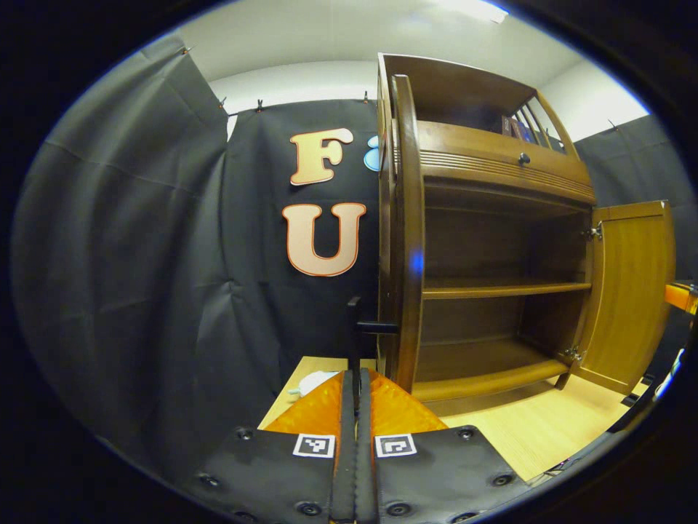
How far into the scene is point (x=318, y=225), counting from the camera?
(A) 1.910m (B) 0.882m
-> B
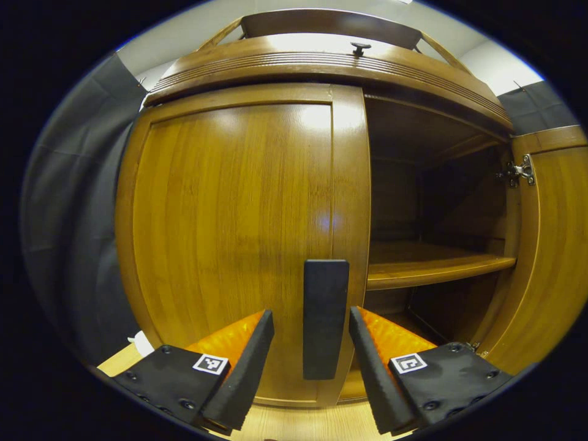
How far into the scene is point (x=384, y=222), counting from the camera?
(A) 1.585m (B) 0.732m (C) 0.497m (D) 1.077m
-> C
